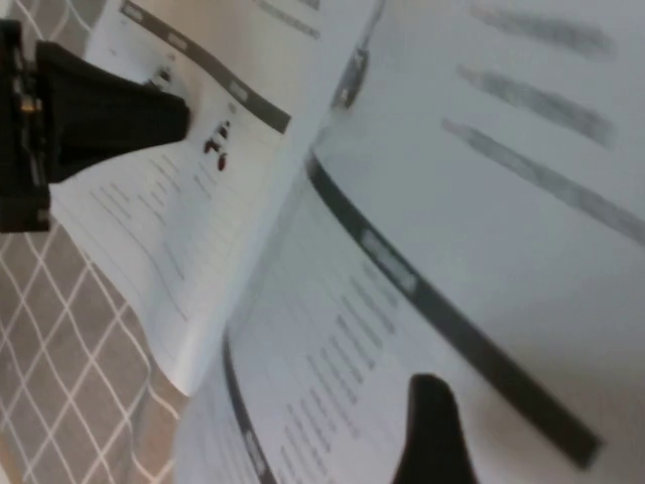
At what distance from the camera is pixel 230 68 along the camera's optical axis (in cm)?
31.6

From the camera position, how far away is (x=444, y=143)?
0.21 meters

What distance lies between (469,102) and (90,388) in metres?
0.31

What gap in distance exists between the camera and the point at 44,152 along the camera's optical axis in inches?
11.54

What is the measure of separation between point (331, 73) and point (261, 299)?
106 mm

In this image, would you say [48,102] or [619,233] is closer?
[619,233]

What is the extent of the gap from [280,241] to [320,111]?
6.1 centimetres

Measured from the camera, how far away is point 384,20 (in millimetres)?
247

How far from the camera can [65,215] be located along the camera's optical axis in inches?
16.31

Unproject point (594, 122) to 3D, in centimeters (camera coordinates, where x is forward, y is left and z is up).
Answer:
(17.5, -7.8, 3.8)

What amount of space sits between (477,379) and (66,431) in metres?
0.33

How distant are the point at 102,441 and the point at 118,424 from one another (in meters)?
0.02

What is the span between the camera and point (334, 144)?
0.26 meters

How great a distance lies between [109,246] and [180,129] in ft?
0.32

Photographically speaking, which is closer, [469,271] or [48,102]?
[469,271]

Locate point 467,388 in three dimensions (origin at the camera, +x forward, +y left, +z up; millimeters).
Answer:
(189, -45, -41)

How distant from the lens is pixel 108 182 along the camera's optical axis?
0.38 m

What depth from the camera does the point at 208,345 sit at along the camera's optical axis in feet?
1.04

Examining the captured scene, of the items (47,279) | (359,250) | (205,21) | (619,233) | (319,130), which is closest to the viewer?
(619,233)

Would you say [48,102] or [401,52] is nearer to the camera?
[401,52]

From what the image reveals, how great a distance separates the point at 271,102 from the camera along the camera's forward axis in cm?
29.6

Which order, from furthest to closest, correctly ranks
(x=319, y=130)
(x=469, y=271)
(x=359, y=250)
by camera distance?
1. (x=319, y=130)
2. (x=359, y=250)
3. (x=469, y=271)

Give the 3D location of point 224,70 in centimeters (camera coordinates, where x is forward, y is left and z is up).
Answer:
(31.9, 5.0, 9.6)
